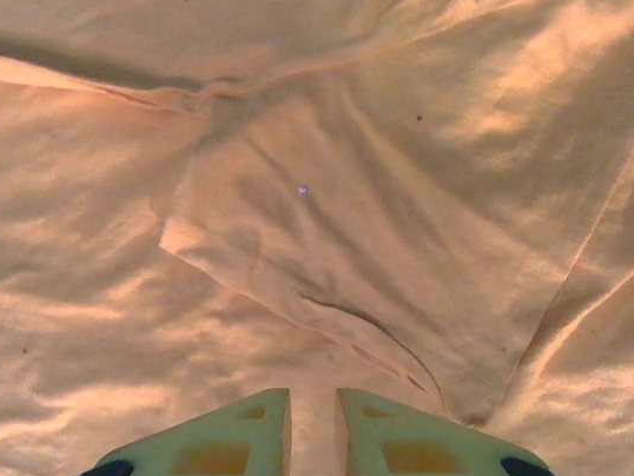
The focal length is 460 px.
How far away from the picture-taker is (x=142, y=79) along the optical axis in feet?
0.782

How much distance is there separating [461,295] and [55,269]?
207 millimetres

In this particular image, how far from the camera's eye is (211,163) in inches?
8.93

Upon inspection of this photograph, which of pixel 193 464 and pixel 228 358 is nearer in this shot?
pixel 193 464

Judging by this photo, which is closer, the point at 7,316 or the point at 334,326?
the point at 334,326

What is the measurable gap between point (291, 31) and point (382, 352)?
157 millimetres

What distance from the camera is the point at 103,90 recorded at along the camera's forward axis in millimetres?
242

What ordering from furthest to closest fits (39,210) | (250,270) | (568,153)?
(39,210) > (250,270) > (568,153)

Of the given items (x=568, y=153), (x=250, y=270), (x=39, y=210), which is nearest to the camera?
(x=568, y=153)

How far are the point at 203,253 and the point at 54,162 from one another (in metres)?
0.103

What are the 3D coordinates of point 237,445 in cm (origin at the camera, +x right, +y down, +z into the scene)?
(-1.2, 3.2, 7.0)

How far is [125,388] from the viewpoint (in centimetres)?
23.0

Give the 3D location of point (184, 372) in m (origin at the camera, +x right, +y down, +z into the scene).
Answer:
(-0.065, 0.066, 0.224)

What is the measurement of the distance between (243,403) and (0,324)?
0.233 m

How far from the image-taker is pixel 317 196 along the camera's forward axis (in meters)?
0.215

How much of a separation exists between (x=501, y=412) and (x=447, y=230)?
7.9 cm

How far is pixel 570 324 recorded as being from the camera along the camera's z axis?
0.187 meters

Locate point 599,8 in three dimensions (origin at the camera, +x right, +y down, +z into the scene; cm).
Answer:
(11.7, -9.5, 19.3)

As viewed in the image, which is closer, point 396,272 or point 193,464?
point 193,464

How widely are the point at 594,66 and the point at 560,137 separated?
32 millimetres

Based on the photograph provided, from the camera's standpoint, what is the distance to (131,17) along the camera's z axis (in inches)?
9.52

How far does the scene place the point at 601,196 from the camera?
18.9cm

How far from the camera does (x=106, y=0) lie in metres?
0.246
